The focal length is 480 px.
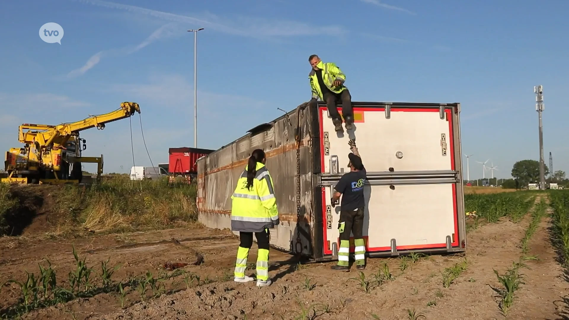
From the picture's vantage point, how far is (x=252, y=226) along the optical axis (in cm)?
618

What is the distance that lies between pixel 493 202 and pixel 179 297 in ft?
70.3

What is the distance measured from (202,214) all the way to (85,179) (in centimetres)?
798

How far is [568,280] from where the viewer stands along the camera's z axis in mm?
6297

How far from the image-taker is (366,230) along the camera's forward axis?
766cm

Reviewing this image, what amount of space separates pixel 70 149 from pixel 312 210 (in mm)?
16771

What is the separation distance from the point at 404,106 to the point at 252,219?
11.1 feet

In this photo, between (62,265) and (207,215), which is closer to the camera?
(62,265)

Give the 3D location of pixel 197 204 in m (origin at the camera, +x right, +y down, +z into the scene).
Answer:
(-3.25, 1.66, 17.98)

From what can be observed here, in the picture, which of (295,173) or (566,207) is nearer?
(295,173)

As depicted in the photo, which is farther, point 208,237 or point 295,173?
point 208,237

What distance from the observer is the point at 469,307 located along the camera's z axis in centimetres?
490

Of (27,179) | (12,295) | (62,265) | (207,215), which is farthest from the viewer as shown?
(27,179)

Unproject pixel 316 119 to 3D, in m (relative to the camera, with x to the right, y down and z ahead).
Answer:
(0.50, -0.63, 7.49)

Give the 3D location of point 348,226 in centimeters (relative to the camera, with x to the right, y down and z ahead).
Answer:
(95, 99, 716)

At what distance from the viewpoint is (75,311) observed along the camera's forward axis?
4816mm

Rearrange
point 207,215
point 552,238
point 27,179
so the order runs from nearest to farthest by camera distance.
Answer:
point 552,238
point 207,215
point 27,179

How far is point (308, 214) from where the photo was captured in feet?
24.8

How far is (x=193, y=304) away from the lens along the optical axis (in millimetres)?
5004

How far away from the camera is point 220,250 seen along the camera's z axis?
402 inches

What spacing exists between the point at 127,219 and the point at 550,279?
14.3 m

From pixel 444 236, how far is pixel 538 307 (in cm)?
311

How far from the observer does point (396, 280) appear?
626 centimetres
